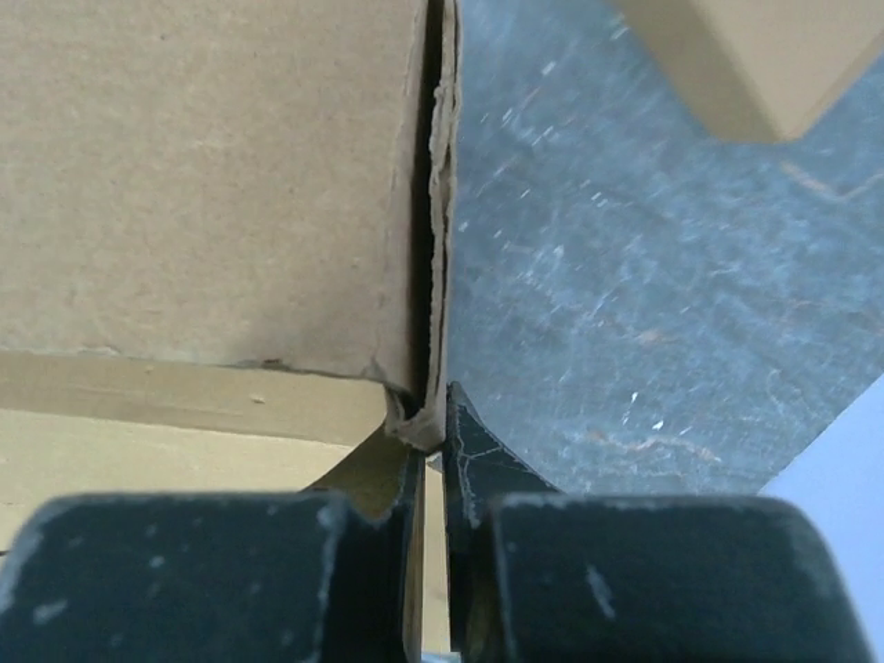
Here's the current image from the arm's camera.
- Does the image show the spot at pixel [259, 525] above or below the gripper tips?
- Below.
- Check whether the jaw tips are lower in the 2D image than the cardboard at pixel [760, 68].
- Yes.
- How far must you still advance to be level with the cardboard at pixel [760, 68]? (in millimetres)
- About 232 millimetres.
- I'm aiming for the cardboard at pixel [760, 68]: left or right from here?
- Right.
